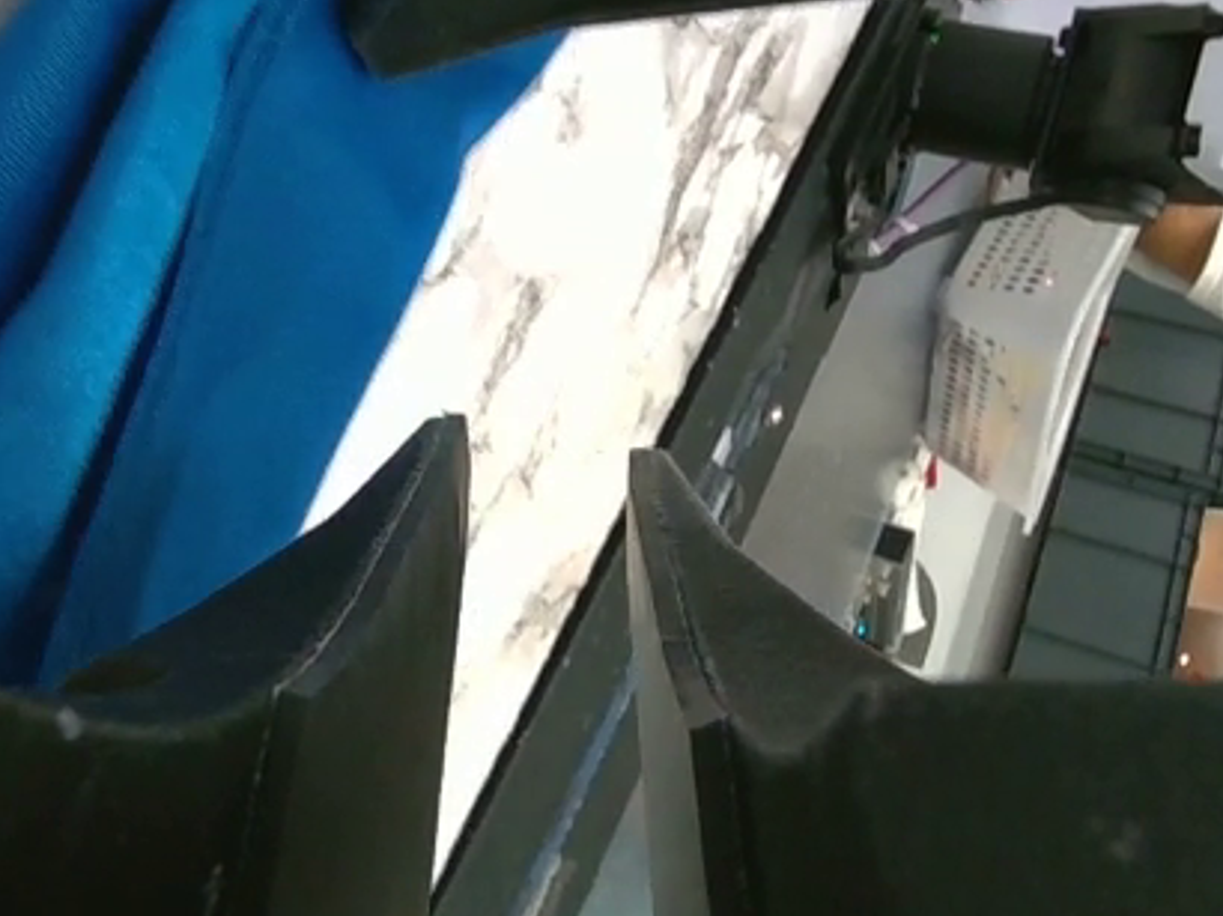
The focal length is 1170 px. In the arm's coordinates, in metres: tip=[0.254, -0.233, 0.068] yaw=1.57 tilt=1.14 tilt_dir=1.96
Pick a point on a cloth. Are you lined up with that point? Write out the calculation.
Cloth: at (58, 398)
Spot straight below the gripper: (252, 382)
Gap right in the image ≈ -0.035 m
Gap up in the image ≈ 0.019 m
Image right, in the arm's axes = (cos(yaw), sin(yaw)) = (cos(1.57), sin(1.57)) = (0.001, 1.000)
Image up, in the arm's axes = (-sin(yaw), cos(yaw)) = (-1.000, 0.001)
Move = gap right · image right + gap up · image up = -0.035 · (0.001, 1.000) + 0.019 · (-1.000, 0.001) = (-0.019, -0.035) m
Goal = tip + move = (0.254, -0.233) + (-0.019, -0.035) = (0.235, -0.268) m
Distance to move = √((-0.019)² + (-0.035)²) = 0.040 m
Lined up (within 0.02 m)? 0.040 ≥ 0.02, so no
